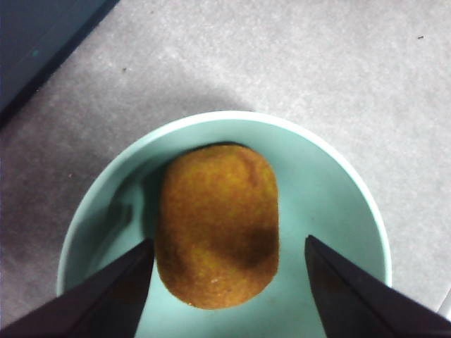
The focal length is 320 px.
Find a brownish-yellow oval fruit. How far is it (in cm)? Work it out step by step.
Location: (216, 236)
Opposite edges: (214, 145), (218, 307)
Apparent span = √((218 - 214)² + (307 - 145)²) = 162 px
Physical span ≈ 6.4 cm
Depth = focal length × physical span / apparent span = 320 × 6.4 / 162 = 12.6 cm
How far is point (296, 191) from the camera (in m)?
0.156
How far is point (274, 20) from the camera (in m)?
0.184
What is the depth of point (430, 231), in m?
0.193
